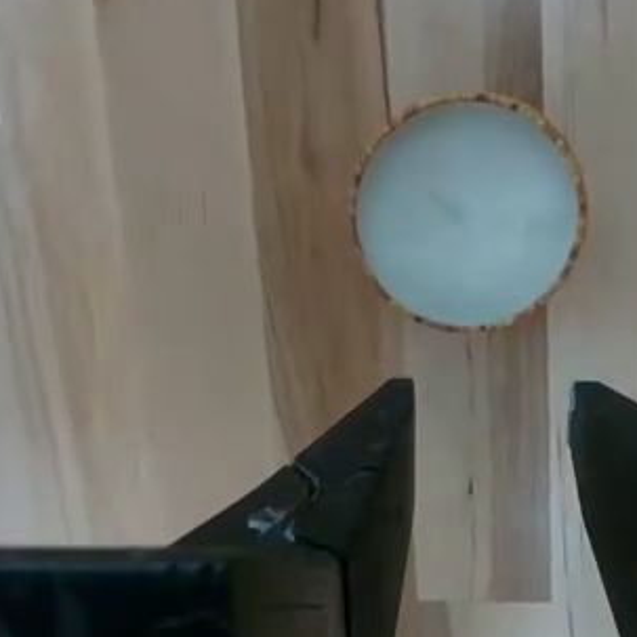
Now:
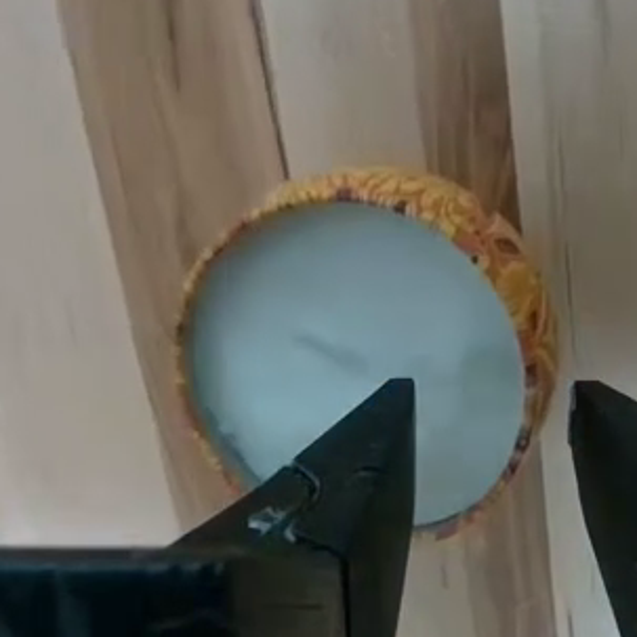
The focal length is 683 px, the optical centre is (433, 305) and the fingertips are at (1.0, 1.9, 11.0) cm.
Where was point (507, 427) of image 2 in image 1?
[555, 263]
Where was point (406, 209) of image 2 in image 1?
[517, 108]
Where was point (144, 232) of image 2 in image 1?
[275, 141]
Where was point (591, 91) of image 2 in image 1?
[594, 62]
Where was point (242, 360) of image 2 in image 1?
[388, 218]
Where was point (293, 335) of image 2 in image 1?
[426, 194]
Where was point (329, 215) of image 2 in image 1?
[467, 111]
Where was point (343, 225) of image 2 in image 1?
[475, 120]
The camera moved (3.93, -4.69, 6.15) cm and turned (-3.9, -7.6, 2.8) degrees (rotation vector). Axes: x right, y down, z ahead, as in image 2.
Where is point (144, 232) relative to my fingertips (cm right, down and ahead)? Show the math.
In image 1: (275, 141)
Lens distortion: small
Corrected for the turn = (275, 141) rotated by (3.9, 7.6, -2.8) degrees = (357, 101)
Shift in x = 357 - 144 = 213 px
Pixels from centre = 357 - 433 = -76 px
Depth = (focal length * move right - pixels from centre * move ahead) / shift = (683 * 3.93 - (-76) * 6.15) / 213 = (2684.19 - (-467.4)) / 213 = 3151.59 / 213 = 14.8 cm
Right of the camera = (x - centre x) * depth / focal length = (144 - 433) * 14.8 / 683 = -6.3 cm
Down from the camera = (y - centre y) * depth / focal length = (232 - 305) * 14.8 / 683 = -1.6 cm
From the fingertips = (right, down, depth) - fingertips = (-6.3, -1.6, 14.8) - (1.0, 1.9, 11.0) = (-7.3, -3.5, 3.8) cm
Between the fingers? no
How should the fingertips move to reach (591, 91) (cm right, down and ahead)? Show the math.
In image 1: (594, 62)
Lens distortion: small
Corrected for the turn = (594, 62) rotated by (3.9, 7.6, -2.8) degrees = (685, -14)
Shift in y = -14 - 91 = -105 px
Pixels from centre = -14 - 305 = -319 px
Depth = (focal length * move down - pixels from centre * move ahead) / shift = (683 * (-4.69) - (-319) * 6.15) / (-105) = (-3203.27 - (-1961.85)) / (-105) = -1241.42 / (-105) = 11.8 cm
Right of the camera = (x - centre x) * depth / focal length = (591 - 433) * 11.8 / 683 = 2.7 cm
Down from the camera = (y - centre y) * depth / focal length = (91 - 305) * 11.8 / 683 = -3.7 cm
From the fingertips = (right, down, depth) - fingertips = (2.7, -3.7, 11.8) - (1.0, 1.9, 11.0) = (1.7, -5.6, 0.8) cm
Between the fingers? no
